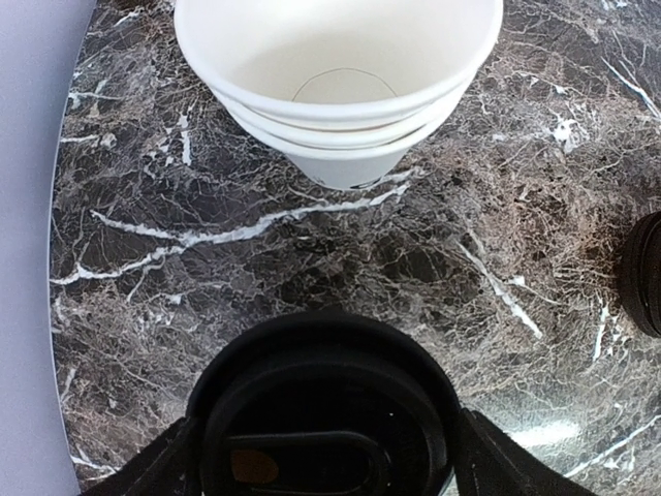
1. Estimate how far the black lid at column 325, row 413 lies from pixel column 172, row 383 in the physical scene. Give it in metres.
0.169m.
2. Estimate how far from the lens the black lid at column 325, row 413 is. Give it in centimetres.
9.1cm.
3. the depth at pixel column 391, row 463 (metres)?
0.090m.
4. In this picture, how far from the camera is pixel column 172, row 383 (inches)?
8.5in.
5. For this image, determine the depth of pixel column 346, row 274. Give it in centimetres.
21.0cm.
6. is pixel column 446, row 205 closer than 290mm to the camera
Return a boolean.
True
